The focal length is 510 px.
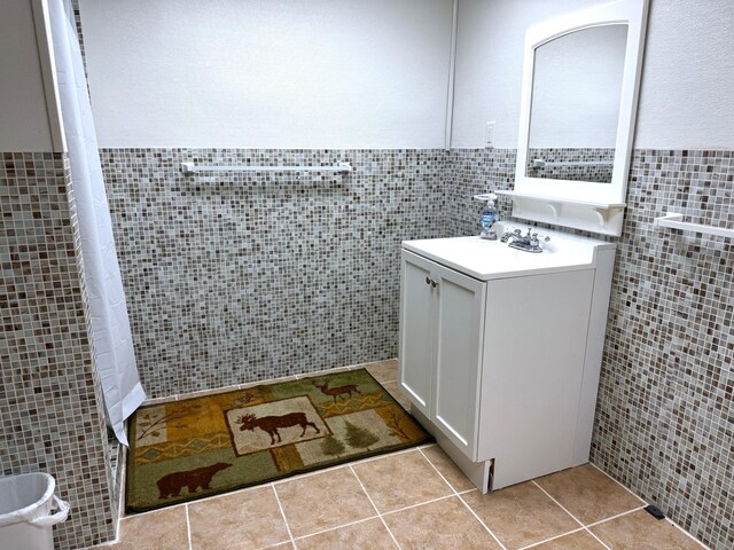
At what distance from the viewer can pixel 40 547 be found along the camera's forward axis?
1489mm

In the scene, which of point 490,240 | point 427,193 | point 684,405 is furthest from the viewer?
point 427,193

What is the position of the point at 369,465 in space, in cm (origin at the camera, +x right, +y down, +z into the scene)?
(1, 81, 220)

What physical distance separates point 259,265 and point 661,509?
210 centimetres

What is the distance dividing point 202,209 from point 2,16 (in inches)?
51.3

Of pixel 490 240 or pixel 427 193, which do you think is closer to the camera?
pixel 490 240

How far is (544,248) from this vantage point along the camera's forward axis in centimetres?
225

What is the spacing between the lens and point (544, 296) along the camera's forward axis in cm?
193

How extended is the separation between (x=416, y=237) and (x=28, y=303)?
2.09 meters

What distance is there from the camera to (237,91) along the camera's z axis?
8.44 feet

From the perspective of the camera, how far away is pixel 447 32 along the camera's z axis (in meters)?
2.93

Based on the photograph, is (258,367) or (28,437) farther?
(258,367)

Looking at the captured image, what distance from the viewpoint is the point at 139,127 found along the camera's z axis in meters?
2.45

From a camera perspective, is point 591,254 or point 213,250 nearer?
point 591,254

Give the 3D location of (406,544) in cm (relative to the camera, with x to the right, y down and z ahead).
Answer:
(13, 92, 176)

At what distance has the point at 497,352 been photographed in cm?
189

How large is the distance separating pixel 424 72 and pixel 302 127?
80cm

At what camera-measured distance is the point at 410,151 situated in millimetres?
2998

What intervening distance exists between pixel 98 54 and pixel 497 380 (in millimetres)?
2235

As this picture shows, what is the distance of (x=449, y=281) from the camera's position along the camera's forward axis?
2.04m

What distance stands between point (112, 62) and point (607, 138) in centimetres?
217

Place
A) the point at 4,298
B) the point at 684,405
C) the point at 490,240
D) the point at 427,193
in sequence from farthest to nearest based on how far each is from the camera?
the point at 427,193, the point at 490,240, the point at 684,405, the point at 4,298

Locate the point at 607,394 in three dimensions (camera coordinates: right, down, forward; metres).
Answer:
(0.98, 0.49, 2.10)
